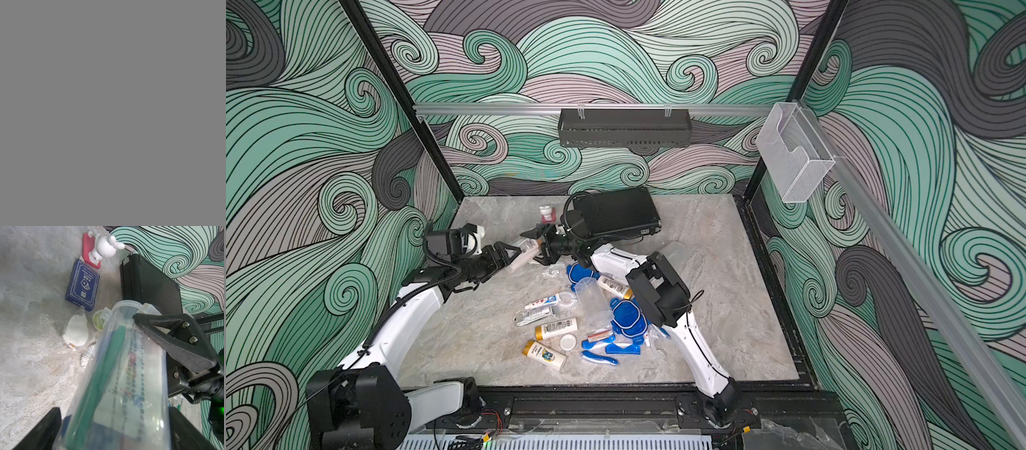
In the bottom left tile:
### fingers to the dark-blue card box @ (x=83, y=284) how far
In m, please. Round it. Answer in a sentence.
From the end effector fingertips to the dark-blue card box @ (x=83, y=284) it is 0.25 meters.

